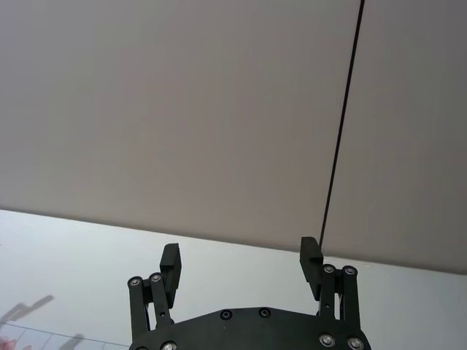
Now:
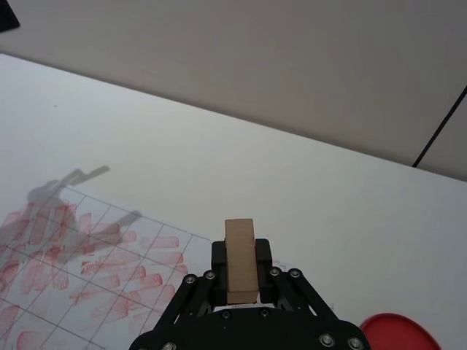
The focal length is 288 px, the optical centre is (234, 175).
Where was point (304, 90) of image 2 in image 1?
[223, 206]
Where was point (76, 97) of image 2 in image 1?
[24, 234]
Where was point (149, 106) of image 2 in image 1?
[94, 234]
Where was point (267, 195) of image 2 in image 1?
[200, 299]
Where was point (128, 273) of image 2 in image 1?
out of view
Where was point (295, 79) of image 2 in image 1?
[215, 199]
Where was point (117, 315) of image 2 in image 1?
out of view
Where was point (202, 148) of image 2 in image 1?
[141, 265]
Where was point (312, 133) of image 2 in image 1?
[236, 239]
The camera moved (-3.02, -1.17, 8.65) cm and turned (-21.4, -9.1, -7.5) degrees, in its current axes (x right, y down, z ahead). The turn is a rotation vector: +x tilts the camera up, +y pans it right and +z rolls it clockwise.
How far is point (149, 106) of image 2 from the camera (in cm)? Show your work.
Match in image 1: (94, 234)
Lens distortion: small
Corrected for the turn = (94, 234) rotated by (21.4, 9.1, 7.5) degrees = (148, 110)
Parallax in y = 110 - 106 = 4 px, too small to triangulate
Depth by eye: about 40.4 cm
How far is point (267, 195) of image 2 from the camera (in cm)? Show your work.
Match in image 1: (200, 299)
Lens distortion: small
Corrected for the turn = (200, 299) rotated by (21.4, 9.1, 7.5) degrees = (239, 182)
Parallax in x = 239 - 267 = -28 px
Pixels from centre = 239 - 234 = 5 px
Depth = (focal length * move right - pixels from centre * move ahead) / parallax = (288 * (-3.02) - 5 * 8.65) / (-28) = (-869.76 - 43.25) / (-28) = -913.01 / (-28) = 32.6 cm
